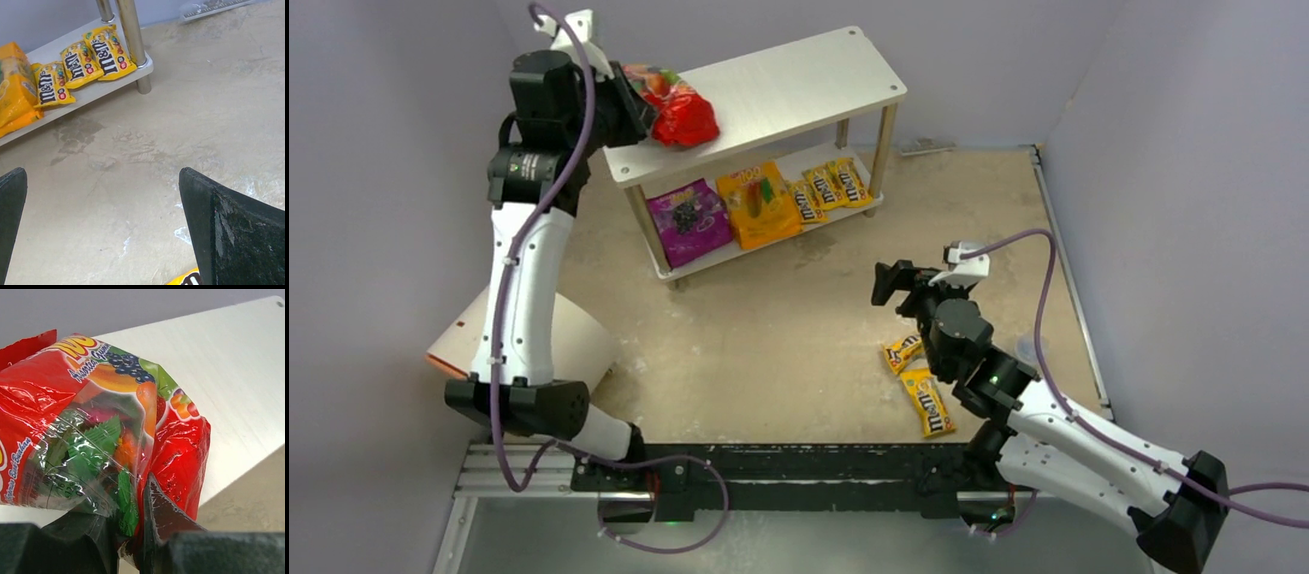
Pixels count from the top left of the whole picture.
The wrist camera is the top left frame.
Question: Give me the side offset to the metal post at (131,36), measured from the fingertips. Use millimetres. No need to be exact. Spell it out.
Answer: thirty-nine millimetres right

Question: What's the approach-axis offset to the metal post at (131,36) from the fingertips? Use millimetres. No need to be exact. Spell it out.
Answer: two hundred eighty-one millimetres

